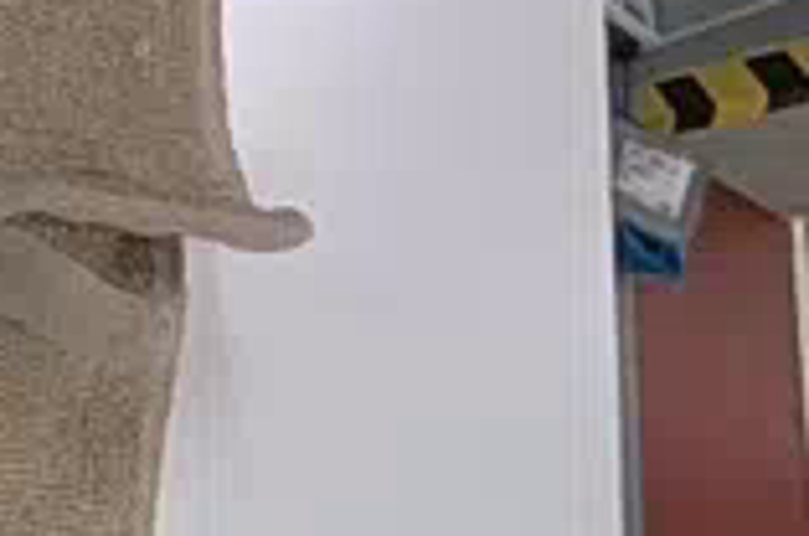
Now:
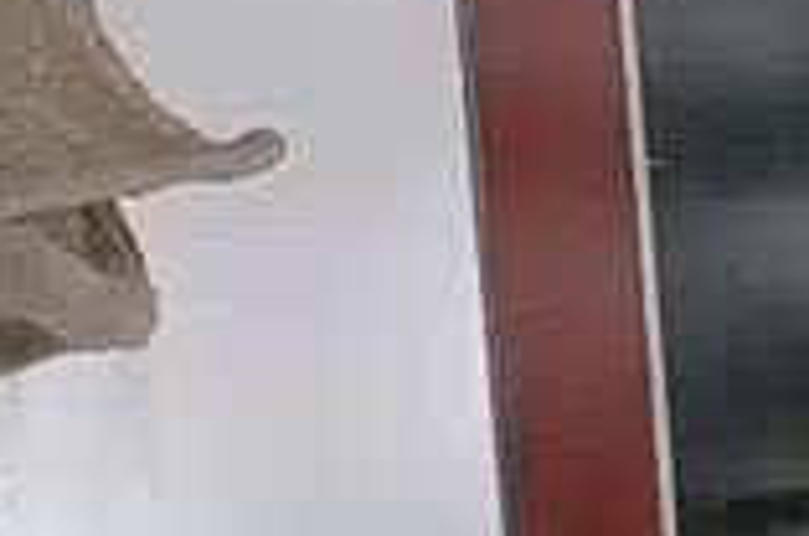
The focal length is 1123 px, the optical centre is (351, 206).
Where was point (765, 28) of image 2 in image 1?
out of view
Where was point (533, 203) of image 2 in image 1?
out of view
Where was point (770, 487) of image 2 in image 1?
out of view
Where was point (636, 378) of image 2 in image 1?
out of view
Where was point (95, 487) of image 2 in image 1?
out of view
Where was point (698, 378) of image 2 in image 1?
out of view
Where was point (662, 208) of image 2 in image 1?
out of view
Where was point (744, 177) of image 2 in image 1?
out of view
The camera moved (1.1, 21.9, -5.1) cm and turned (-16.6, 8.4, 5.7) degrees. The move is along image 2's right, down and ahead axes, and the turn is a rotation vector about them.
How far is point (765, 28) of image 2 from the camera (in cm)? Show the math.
In image 1: out of view, so can't triangulate
Estimated depth ~ 428.9 cm
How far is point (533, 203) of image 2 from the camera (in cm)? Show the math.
In image 1: out of view, so can't triangulate
Estimated depth ~ 243.4 cm
